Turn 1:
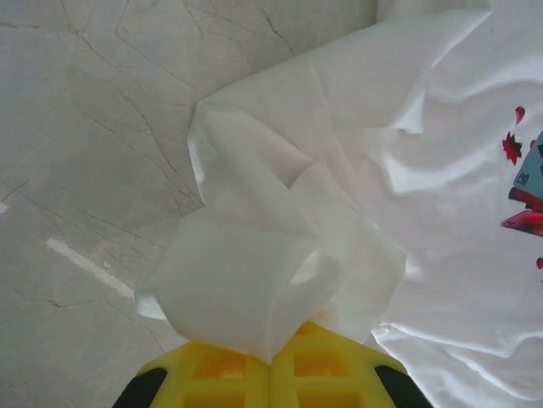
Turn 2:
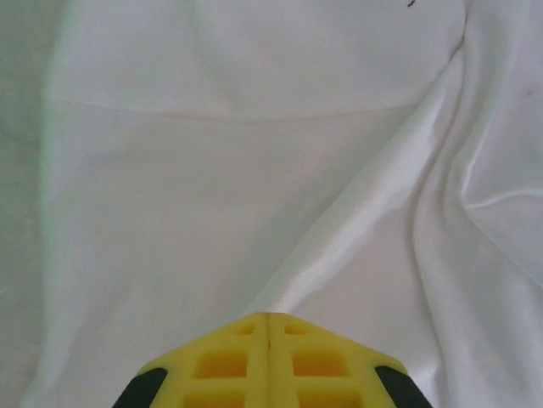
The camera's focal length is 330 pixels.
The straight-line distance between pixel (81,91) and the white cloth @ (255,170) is 73 mm.
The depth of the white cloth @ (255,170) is 132 mm.
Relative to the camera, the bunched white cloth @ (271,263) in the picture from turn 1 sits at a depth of 83 mm.
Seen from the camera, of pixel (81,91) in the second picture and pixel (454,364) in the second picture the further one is pixel (454,364) in the second picture.
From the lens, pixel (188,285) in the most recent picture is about 140 mm away.
